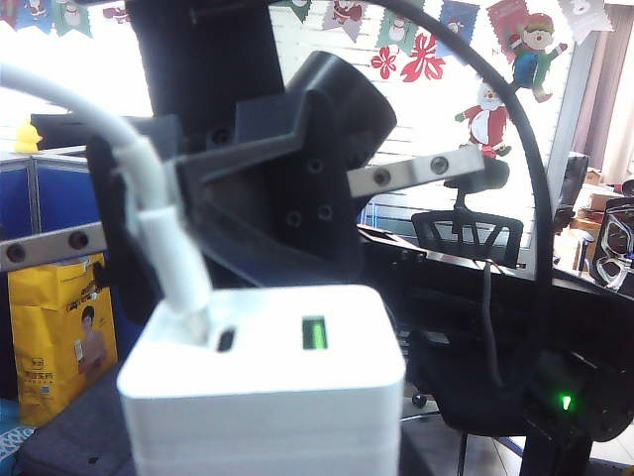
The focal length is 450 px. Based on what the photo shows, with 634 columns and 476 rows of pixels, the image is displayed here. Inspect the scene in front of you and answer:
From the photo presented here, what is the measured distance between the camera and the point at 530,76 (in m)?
1.756

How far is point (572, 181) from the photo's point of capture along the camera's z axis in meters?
3.599

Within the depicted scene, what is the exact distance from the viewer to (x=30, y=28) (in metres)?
2.004

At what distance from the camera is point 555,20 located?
167.8cm

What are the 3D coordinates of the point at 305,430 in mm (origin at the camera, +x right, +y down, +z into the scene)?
(-3, 30, 72)

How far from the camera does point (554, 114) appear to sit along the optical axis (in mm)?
1829

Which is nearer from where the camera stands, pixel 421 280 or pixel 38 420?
pixel 421 280

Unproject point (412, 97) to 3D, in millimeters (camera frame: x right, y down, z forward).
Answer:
(354, -576, 1835)

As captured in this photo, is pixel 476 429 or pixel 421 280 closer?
pixel 421 280

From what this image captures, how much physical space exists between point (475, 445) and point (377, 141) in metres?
2.044

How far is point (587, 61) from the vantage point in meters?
1.768

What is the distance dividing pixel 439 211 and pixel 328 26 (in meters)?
0.887

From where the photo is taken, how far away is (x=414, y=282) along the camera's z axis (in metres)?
0.270

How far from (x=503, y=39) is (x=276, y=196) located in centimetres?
187.9

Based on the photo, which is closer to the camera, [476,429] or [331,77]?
[331,77]

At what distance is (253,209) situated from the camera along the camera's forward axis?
124 mm

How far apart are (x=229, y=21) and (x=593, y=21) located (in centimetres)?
188.3

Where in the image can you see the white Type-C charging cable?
(174, 274)

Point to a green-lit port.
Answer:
(313, 333)
